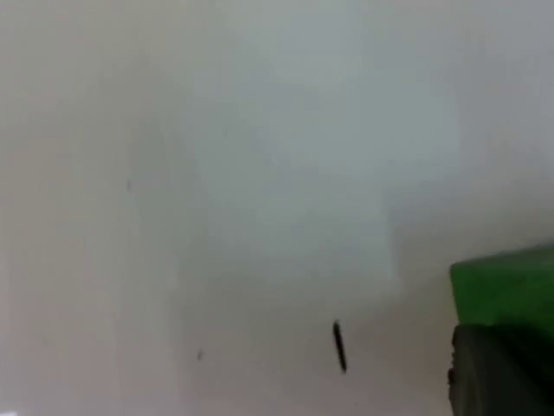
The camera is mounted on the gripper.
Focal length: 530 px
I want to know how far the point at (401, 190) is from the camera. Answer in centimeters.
15.4 cm.
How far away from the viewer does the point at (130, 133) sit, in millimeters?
143 mm.
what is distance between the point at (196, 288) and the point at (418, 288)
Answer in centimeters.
6.3 cm.
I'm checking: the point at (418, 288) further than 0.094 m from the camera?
Yep.
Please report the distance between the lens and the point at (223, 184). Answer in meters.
0.146 m.
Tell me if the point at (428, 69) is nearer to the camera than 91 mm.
Nope.
